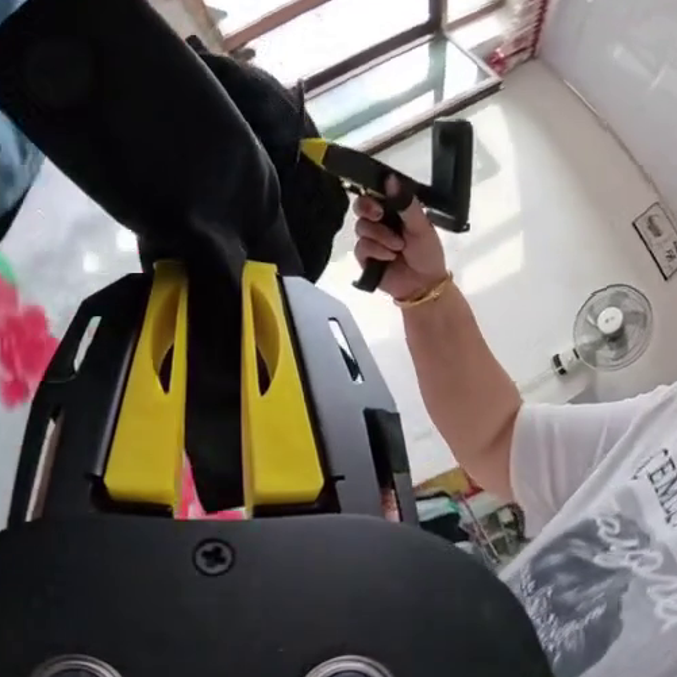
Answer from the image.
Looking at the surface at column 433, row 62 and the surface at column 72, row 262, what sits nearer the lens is the surface at column 72, row 262.
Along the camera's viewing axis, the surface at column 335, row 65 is 1.95m out.
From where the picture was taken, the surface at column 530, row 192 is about 2.25m away.
